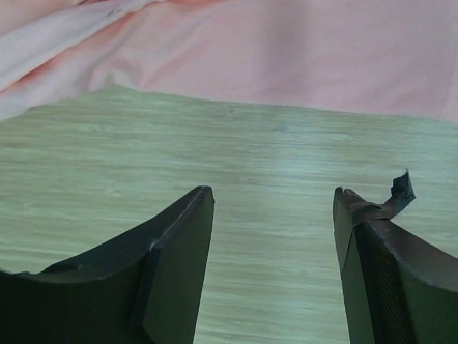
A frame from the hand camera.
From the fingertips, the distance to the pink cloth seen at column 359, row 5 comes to 147 mm.
